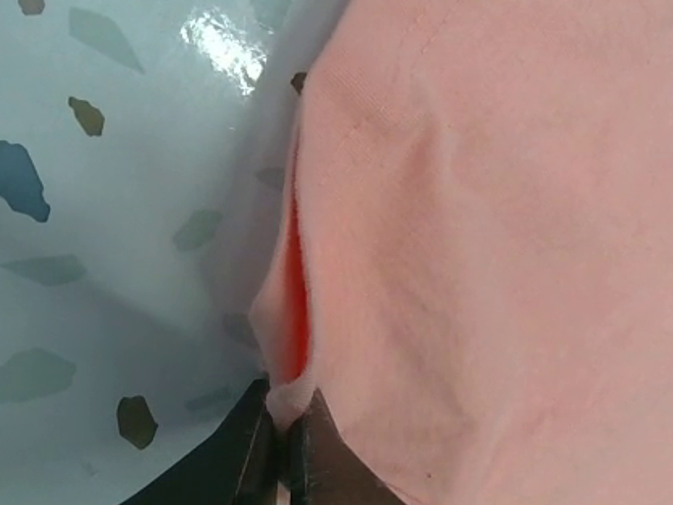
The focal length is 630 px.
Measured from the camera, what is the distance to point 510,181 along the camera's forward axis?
156mm

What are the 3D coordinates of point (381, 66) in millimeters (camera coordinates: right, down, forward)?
(10, -39, 136)

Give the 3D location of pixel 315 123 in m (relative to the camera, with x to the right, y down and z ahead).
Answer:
(-0.004, -0.027, 0.134)

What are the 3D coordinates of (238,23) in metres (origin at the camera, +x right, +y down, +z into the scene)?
(-0.019, -0.044, 0.124)

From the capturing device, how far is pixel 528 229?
0.533ft

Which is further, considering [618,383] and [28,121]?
[618,383]

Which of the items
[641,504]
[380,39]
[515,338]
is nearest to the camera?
[380,39]

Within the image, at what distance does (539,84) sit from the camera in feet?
0.501

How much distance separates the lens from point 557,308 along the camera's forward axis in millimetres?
174

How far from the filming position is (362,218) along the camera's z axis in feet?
0.471

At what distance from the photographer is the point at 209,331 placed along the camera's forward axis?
0.139 m

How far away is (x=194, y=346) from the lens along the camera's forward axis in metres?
0.139

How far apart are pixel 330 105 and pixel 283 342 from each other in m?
0.053

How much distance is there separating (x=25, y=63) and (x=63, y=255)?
3.6cm

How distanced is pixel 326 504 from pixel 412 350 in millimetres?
81

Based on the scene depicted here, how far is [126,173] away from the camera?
0.124m

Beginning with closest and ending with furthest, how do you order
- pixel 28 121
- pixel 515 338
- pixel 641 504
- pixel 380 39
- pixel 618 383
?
pixel 28 121
pixel 380 39
pixel 515 338
pixel 618 383
pixel 641 504

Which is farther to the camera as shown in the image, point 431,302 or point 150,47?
point 431,302

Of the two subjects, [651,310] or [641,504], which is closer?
[651,310]

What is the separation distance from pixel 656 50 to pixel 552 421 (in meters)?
0.104

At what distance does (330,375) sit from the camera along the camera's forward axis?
0.148m

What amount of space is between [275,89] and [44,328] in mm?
68
